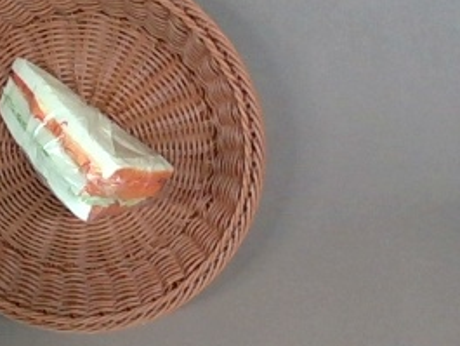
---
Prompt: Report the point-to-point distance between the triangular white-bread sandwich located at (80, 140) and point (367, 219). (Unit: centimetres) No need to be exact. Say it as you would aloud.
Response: twenty-seven centimetres

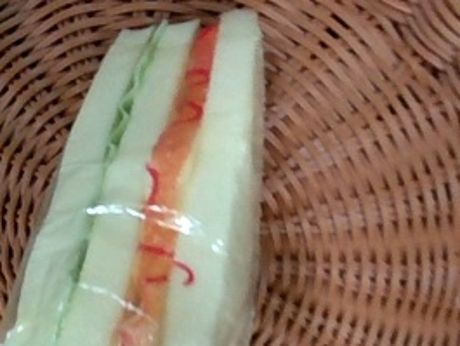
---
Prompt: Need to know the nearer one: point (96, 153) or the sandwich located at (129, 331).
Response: the sandwich located at (129, 331)

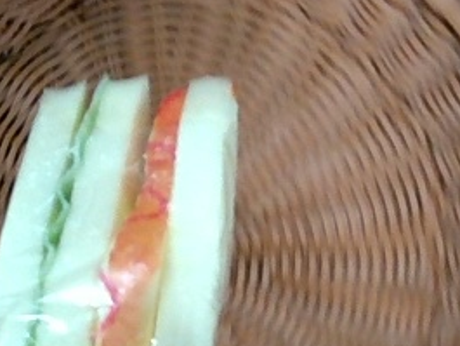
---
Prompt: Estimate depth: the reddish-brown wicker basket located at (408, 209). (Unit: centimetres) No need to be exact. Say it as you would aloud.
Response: twenty-seven centimetres

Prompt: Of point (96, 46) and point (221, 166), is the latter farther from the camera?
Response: no

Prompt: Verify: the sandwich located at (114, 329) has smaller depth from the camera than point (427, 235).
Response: yes

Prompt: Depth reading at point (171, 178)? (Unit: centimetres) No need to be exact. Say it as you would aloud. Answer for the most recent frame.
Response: thirteen centimetres

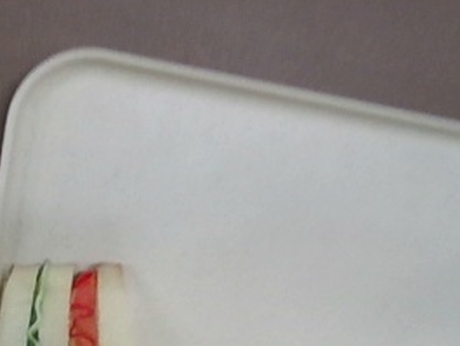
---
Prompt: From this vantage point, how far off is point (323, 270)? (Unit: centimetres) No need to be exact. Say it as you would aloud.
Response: thirty-one centimetres

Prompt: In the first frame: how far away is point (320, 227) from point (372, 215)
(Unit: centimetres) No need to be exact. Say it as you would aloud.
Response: five centimetres

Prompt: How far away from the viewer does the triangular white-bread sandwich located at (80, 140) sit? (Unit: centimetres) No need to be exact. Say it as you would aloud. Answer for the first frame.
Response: forty-six centimetres

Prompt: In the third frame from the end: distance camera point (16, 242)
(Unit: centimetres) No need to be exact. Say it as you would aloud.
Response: twenty-four centimetres

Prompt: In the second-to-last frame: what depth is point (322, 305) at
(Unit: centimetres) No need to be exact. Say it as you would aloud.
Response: twenty-eight centimetres

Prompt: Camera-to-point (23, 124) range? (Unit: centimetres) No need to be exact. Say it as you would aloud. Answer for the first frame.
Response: fifty centimetres

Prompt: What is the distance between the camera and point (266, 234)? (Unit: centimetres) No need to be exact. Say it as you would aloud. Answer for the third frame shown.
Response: twenty-eight centimetres

